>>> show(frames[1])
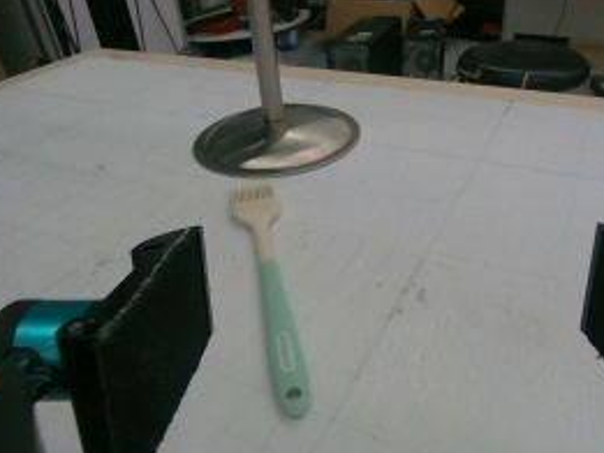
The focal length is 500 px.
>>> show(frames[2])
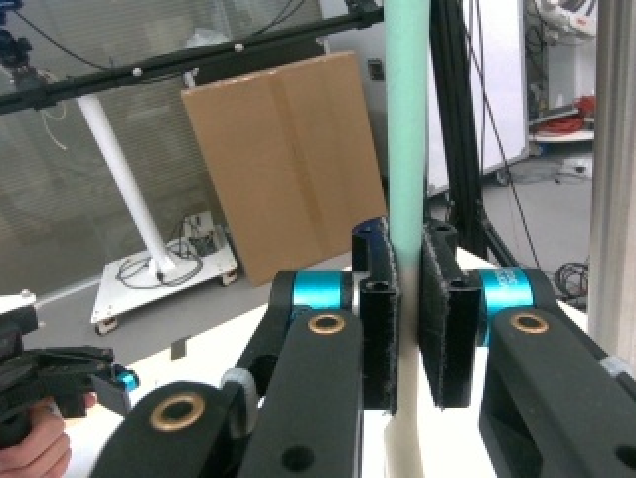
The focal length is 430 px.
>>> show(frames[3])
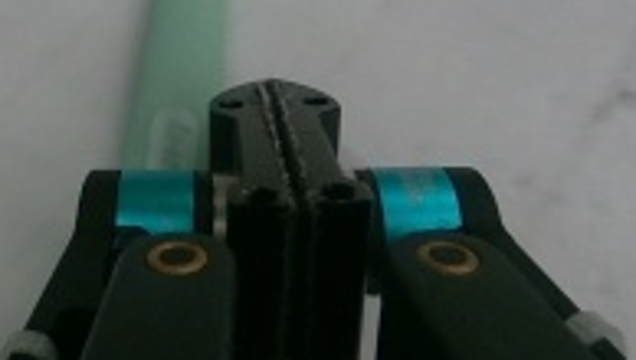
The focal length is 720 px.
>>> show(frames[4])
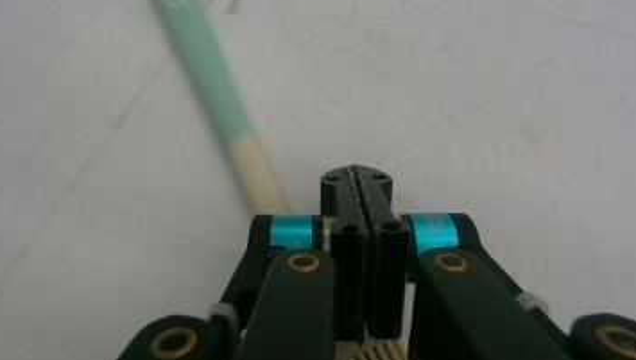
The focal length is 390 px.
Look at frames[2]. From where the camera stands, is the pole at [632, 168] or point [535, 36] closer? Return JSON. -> {"value": "pole at [632, 168]"}
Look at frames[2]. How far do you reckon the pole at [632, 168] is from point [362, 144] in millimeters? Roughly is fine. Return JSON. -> {"value_mm": 1972}
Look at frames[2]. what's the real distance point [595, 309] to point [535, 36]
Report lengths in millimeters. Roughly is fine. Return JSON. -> {"value_mm": 3183}
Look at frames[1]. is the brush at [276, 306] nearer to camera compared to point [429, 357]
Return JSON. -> {"value": false}
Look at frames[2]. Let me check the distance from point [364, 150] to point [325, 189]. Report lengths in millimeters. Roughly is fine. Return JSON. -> {"value_mm": 268}
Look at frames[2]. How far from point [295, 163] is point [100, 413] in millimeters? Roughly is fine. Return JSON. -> {"value_mm": 1539}
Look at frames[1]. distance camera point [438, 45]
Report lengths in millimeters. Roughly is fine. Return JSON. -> {"value_mm": 1802}
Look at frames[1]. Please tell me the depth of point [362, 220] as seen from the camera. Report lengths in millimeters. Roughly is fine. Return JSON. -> {"value_mm": 336}
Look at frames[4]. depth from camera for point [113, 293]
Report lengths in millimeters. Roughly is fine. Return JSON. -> {"value_mm": 104}
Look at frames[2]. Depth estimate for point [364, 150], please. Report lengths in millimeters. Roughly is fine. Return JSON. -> {"value_mm": 2043}
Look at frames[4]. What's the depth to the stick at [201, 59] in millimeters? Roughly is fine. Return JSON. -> {"value_mm": 140}
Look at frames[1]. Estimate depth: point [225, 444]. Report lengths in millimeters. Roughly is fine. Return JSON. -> {"value_mm": 212}
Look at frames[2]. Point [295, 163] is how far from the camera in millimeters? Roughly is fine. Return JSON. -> {"value_mm": 1968}
